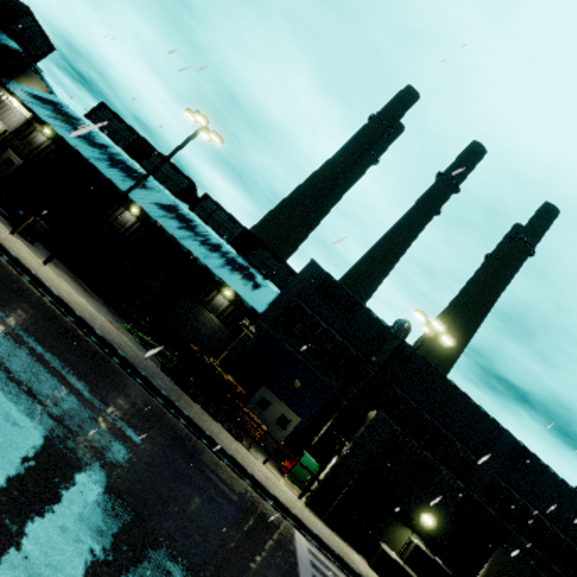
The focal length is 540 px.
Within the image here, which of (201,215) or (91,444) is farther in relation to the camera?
(201,215)

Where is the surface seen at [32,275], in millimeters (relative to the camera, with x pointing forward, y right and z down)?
(21855, -9075, -660)

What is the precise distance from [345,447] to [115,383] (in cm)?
1315

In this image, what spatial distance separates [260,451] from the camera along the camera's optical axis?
31.2m

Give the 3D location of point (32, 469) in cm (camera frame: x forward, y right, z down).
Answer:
(846, -335, 239)

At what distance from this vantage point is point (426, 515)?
963 inches

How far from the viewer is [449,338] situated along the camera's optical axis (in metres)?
25.7

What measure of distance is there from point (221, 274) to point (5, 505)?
29.8m

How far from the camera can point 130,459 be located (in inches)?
485

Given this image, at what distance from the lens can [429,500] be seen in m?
24.7

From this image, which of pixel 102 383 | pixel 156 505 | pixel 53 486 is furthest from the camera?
pixel 102 383

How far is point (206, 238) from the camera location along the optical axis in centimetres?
4084

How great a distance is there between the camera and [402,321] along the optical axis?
1320 inches

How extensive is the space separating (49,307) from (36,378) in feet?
28.7

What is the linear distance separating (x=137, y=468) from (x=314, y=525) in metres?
11.7

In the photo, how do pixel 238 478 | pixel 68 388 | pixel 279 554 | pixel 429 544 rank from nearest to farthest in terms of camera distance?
pixel 68 388 < pixel 279 554 < pixel 238 478 < pixel 429 544

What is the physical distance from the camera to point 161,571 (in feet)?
28.7

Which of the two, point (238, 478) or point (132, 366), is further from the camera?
point (132, 366)

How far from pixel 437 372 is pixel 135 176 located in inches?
1014

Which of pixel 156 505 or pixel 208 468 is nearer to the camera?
pixel 156 505

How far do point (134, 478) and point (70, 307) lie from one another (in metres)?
11.7

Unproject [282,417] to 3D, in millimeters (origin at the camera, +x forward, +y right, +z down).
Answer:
(33314, 12, 7353)

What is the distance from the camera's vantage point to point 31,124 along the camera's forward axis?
4425cm
